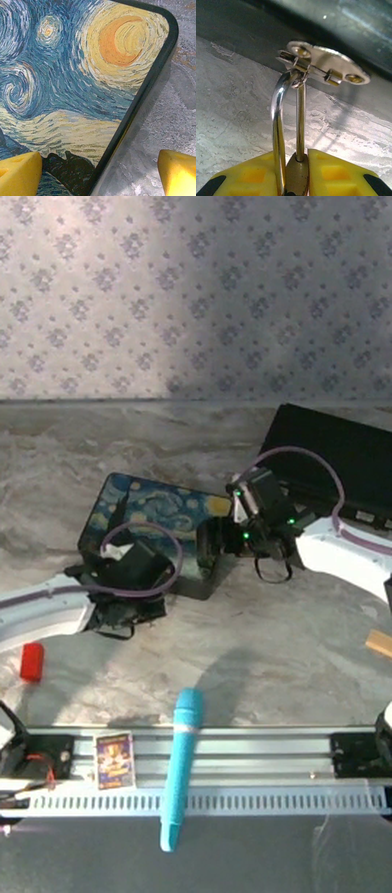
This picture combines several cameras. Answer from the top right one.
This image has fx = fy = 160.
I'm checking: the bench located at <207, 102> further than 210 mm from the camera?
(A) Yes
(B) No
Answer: B
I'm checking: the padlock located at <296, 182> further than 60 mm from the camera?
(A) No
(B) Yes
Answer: B
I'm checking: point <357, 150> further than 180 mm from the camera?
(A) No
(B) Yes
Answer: A
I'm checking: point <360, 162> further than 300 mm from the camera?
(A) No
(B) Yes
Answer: A
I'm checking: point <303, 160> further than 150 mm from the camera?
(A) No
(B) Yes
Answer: A
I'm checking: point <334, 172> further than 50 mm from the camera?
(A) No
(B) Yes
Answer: B
